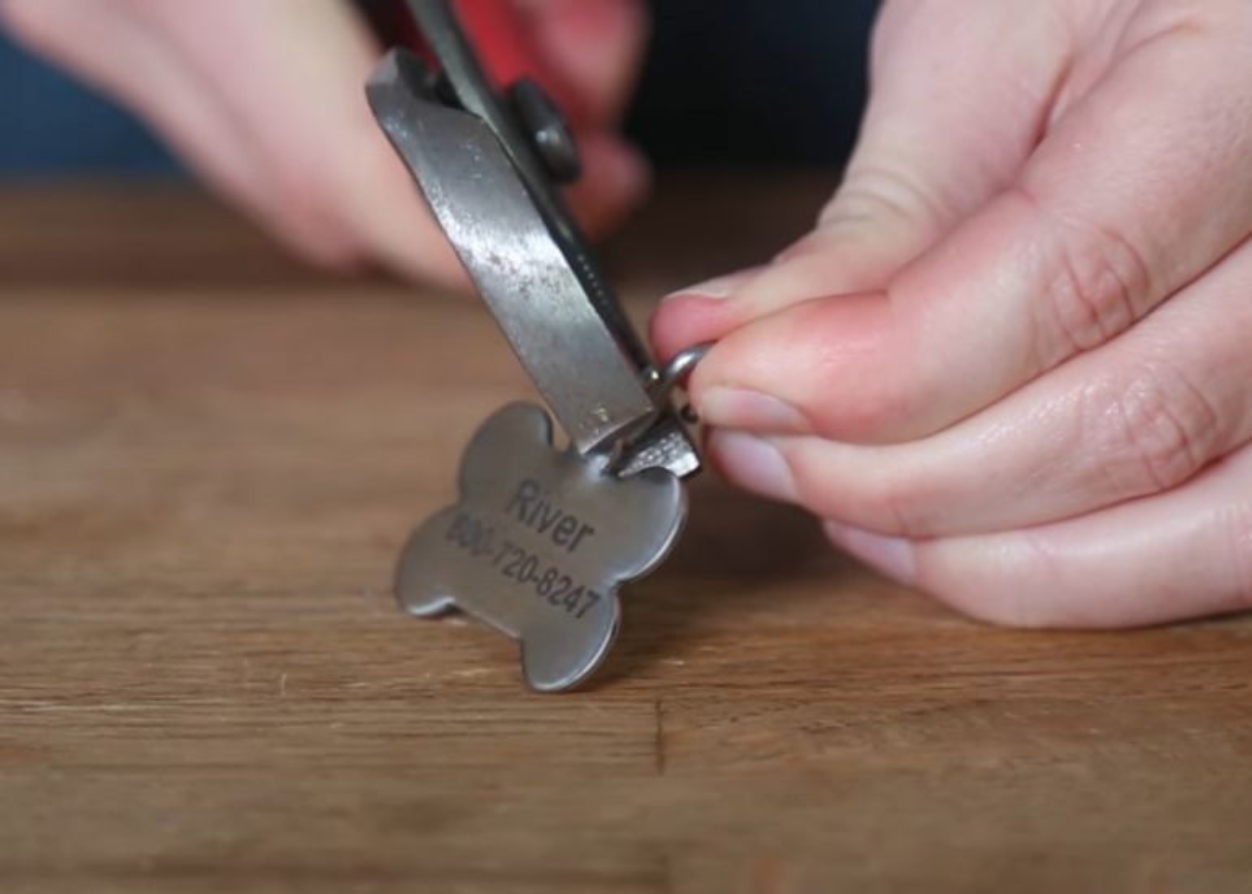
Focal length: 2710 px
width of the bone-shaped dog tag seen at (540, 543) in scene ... 3.4 centimeters
